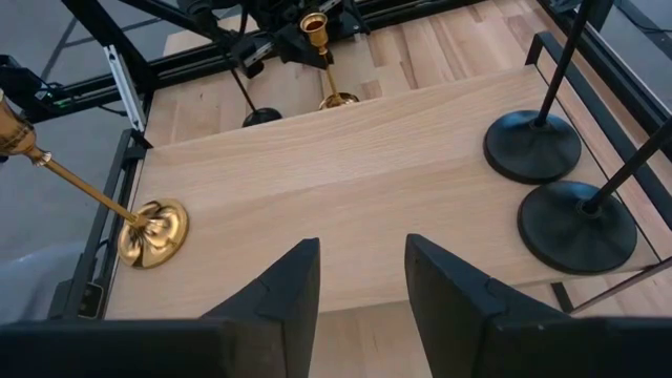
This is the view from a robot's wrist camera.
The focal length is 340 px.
Question: Cutting the print down the middle and keeping only the right piece, would you still have most of the black holder at (578, 226)?
Answer: yes

Question: Suppose the planner flips the frame vertically. Which side, right or left, holds the brass holder at (154, 229)?
Answer: left

